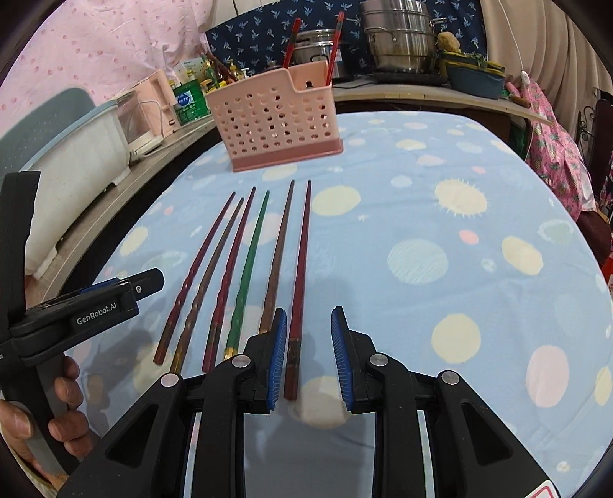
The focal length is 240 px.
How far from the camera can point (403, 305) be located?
0.151 meters

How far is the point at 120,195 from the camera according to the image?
0.311m

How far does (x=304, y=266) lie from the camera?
0.193 m

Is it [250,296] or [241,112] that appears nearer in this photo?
[250,296]

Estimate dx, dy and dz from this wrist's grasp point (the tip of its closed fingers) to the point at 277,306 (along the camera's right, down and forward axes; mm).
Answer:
(-24, 0, 44)

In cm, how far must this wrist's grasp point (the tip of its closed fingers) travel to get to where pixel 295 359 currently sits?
3.1

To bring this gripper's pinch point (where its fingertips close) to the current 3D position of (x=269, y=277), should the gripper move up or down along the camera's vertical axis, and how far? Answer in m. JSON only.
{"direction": "up", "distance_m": 0.020}

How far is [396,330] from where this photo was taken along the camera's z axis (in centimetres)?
14.0

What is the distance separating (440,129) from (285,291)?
1.358 feet

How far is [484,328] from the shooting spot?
121mm

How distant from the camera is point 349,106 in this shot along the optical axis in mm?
583

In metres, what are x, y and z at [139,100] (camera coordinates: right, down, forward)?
(-0.515, -0.479, 0.465)

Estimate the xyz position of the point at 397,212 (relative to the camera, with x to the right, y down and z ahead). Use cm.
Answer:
(8.6, -4.3, 21.4)

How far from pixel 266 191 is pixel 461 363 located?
0.273 meters

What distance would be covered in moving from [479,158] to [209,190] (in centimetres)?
41.7

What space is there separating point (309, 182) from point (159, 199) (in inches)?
12.03

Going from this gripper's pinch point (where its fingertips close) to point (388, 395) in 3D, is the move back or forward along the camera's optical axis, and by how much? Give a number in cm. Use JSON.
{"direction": "back", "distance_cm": 7.0}

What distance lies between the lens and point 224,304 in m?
0.183

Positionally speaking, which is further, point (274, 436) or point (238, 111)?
point (238, 111)

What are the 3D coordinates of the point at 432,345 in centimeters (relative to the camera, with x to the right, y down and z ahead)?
(7.7, 5.5, 12.7)

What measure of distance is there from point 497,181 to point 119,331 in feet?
1.560

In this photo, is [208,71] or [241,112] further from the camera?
[208,71]

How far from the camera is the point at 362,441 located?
98 mm

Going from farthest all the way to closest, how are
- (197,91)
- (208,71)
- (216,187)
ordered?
(208,71)
(197,91)
(216,187)

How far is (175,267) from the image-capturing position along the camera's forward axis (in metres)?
0.234

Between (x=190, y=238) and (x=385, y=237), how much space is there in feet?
0.728

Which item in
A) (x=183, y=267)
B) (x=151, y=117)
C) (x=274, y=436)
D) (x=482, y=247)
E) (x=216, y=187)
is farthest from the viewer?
(x=151, y=117)
